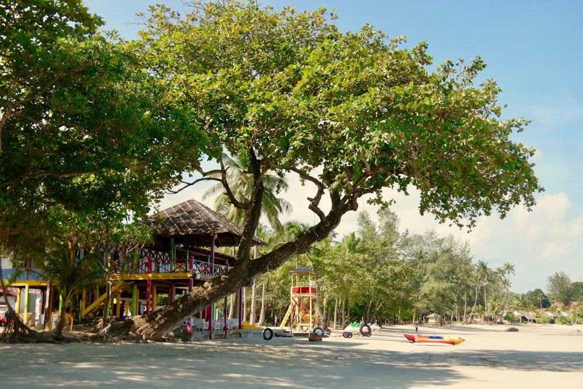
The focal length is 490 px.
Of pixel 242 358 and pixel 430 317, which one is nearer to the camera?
pixel 242 358

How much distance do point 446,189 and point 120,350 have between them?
9.61 meters

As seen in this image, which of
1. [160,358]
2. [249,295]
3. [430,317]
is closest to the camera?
[160,358]

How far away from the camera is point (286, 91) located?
13.6 m

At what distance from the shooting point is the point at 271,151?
1244cm

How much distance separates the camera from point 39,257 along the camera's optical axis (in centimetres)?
1548

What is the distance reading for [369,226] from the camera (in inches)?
2267

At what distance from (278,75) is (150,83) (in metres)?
3.18

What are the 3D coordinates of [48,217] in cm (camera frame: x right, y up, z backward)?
(-652, -61, -1322)

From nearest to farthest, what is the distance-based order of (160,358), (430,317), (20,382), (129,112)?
(20,382), (129,112), (160,358), (430,317)

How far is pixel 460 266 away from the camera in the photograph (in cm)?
7031

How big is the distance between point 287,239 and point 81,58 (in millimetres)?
29359

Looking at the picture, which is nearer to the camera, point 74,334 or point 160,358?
point 160,358

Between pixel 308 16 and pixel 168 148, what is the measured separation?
5.85 meters

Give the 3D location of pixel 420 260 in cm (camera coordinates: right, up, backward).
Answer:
(1719, -885, -6575)

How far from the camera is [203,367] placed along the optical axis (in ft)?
33.8

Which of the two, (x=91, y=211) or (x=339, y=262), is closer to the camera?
(x=91, y=211)

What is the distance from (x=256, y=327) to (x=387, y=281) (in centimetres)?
2024

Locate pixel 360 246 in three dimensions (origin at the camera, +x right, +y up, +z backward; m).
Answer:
(6.21, -4.70, -44.78)

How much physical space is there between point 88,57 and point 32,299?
74.9 ft

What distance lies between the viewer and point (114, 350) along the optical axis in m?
13.0

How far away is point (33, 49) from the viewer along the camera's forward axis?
27.8ft

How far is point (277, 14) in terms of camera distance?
14031mm
